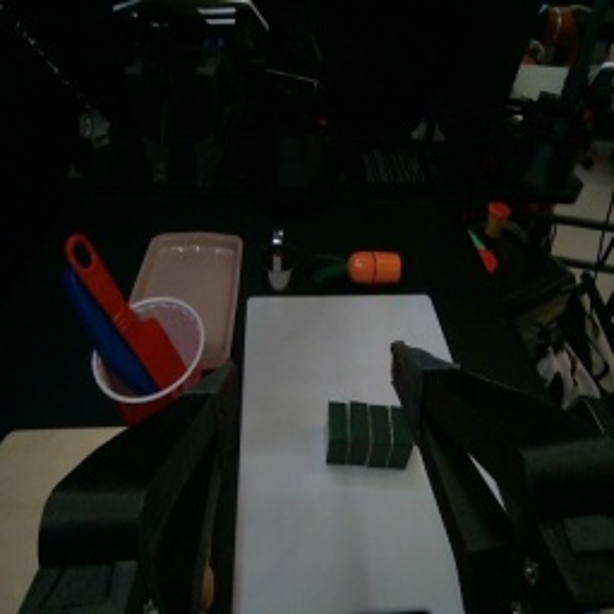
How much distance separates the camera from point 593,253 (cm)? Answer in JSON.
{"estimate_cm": 157.7}

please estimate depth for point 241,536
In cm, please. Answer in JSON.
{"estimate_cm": 35.0}

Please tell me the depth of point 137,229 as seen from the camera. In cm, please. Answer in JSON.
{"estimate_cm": 60.7}

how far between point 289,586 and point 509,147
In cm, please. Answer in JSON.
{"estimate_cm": 75.7}

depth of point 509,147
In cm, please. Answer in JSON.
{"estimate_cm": 77.0}

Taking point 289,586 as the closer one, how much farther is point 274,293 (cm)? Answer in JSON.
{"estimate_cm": 21.3}

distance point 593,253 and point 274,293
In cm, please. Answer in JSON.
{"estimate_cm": 164.0}

